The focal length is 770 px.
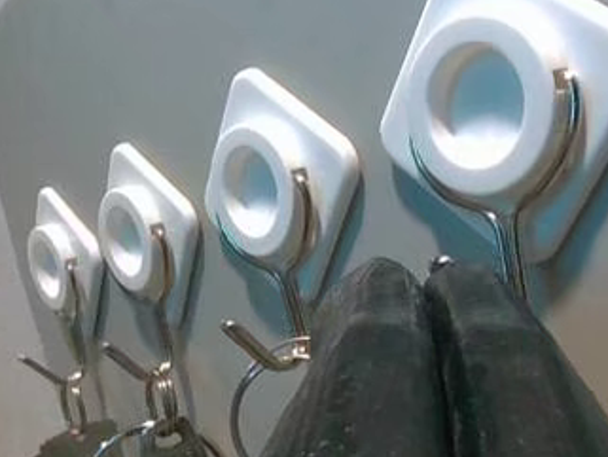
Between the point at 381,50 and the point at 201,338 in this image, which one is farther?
the point at 201,338

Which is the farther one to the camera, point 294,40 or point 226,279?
point 226,279

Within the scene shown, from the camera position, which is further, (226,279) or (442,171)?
(226,279)

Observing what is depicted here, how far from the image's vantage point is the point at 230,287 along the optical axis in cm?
19.7

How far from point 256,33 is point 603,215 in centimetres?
8.8

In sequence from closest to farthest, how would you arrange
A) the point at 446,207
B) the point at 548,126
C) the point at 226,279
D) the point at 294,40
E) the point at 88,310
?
the point at 548,126 → the point at 446,207 → the point at 294,40 → the point at 226,279 → the point at 88,310

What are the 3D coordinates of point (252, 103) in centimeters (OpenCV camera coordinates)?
(-1.1, -2.7, 16.7)

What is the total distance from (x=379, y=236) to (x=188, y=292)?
7.7 centimetres

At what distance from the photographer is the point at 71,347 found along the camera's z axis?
276 millimetres

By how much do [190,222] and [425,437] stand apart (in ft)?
0.464

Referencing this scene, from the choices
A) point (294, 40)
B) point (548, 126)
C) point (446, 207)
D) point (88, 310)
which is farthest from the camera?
point (88, 310)

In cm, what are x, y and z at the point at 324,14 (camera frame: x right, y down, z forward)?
(0.4, -4.2, 15.1)

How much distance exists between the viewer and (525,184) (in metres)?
0.114

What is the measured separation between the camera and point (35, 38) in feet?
0.857

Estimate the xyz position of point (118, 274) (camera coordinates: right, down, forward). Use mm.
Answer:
(-52, 13, 222)

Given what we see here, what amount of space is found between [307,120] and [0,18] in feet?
0.560

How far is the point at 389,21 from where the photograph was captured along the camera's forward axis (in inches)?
5.45

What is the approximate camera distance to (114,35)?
22.1cm

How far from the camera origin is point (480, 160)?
11.9 cm

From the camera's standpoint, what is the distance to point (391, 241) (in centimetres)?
15.1

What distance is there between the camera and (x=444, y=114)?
0.409 ft

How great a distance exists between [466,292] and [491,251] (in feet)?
0.147
